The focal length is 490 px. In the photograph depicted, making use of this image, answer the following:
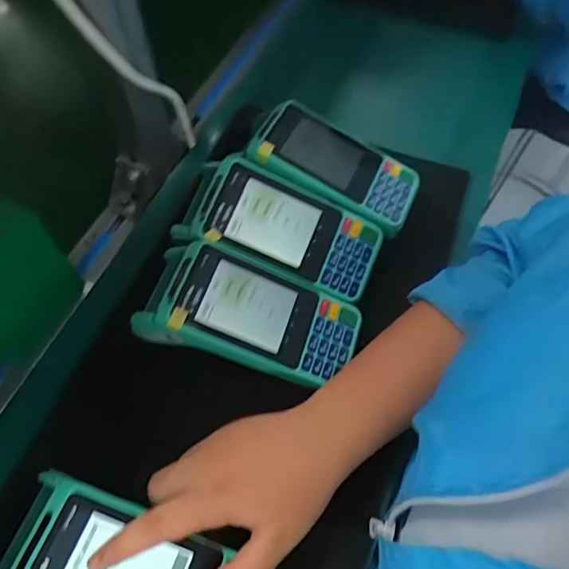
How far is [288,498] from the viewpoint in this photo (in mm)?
300

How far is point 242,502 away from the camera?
29.2 cm

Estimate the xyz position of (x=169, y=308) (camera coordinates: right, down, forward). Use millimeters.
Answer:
(-82, 17, 348)

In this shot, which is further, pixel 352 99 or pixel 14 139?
pixel 352 99

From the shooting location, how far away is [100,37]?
339 mm

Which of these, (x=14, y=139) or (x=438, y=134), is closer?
(x=14, y=139)

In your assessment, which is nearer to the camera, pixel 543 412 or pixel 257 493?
pixel 543 412

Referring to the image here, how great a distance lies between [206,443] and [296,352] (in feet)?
0.305

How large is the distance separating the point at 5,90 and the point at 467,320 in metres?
0.664

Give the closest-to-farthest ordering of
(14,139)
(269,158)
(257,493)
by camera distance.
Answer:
1. (257,493)
2. (269,158)
3. (14,139)

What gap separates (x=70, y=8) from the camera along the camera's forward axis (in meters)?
0.321

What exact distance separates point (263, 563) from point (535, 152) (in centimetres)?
145.3

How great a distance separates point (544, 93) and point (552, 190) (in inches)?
31.78

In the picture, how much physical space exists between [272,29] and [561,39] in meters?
0.539

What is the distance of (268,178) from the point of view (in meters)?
0.408

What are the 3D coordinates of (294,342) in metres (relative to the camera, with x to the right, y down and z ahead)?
(0.008, 0.044, 0.372)

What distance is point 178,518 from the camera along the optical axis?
0.278 metres

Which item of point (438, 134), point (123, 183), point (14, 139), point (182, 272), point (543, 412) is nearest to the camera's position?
point (543, 412)

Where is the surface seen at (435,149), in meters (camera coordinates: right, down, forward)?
(0.344, -0.307, 1.113)

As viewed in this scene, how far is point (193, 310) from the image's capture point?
355mm

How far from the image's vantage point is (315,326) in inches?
14.98

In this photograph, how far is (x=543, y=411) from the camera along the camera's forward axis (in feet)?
0.690

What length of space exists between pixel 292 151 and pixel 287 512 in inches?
11.53
